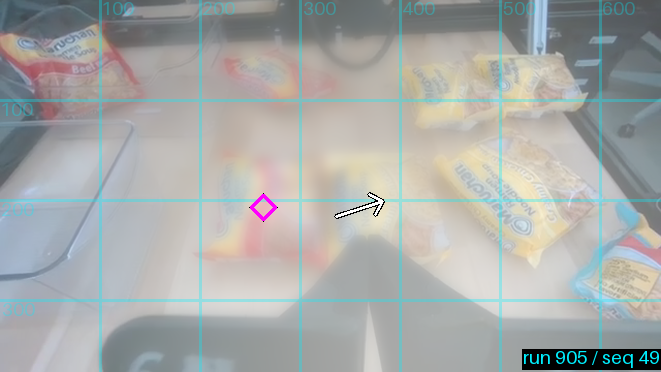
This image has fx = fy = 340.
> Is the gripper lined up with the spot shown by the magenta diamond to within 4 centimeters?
No.
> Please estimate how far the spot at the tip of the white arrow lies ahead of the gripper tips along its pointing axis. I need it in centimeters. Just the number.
19.3
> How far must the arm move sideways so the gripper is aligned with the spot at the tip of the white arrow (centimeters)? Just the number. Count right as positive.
3.5
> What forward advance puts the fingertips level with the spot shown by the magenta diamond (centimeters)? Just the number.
18.3
